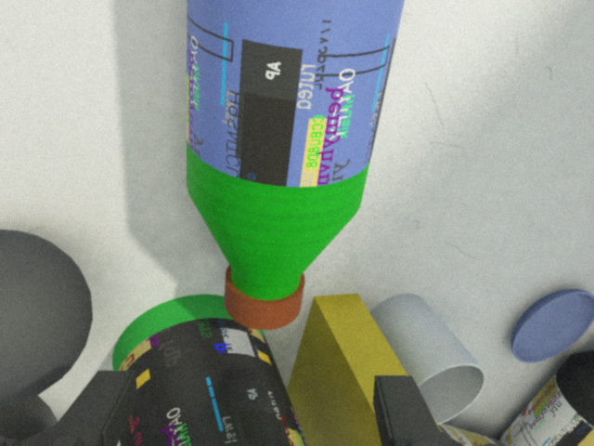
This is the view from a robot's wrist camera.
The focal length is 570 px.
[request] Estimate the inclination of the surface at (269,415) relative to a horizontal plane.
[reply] 90°
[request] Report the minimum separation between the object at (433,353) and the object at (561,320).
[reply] 64 mm
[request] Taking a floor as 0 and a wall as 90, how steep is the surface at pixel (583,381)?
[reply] 83°
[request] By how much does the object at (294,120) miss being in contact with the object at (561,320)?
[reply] 170 mm
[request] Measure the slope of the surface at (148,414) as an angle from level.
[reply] 90°
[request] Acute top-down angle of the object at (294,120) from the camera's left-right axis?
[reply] 83°
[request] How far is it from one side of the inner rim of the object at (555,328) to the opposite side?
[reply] 56 mm
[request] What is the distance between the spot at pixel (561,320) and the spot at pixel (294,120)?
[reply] 282 mm
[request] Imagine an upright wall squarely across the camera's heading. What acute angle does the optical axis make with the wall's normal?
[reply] 49°
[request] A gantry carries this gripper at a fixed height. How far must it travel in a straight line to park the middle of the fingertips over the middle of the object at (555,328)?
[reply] 242 mm
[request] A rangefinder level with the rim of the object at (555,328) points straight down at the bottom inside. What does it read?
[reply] 7 mm
